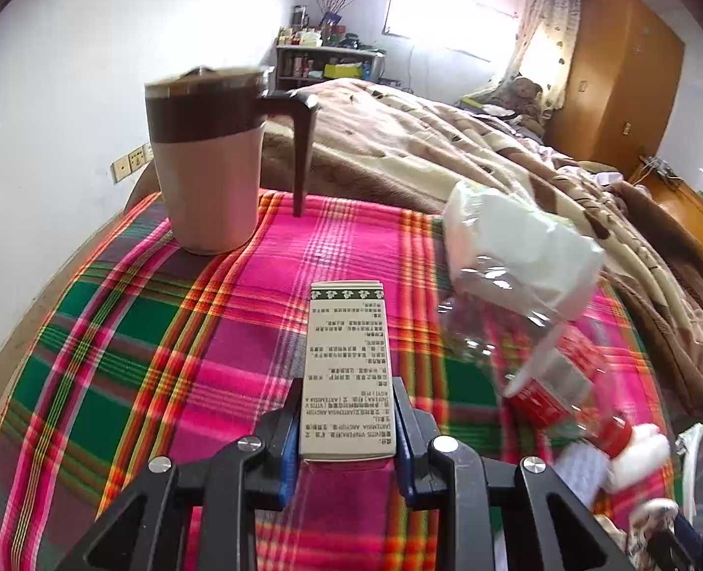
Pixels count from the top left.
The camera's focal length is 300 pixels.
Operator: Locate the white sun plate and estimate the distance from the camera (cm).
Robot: No white sun plate in view, so I can't say.
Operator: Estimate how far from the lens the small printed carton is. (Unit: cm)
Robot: It's roughly 10.0 centimetres from the lens.
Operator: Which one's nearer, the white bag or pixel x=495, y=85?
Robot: That would be the white bag.
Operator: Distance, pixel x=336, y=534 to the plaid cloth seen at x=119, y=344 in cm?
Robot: About 16.1 centimetres, straight-line.
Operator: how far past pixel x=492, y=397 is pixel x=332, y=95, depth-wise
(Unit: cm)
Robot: Roughly 63.8 centimetres.
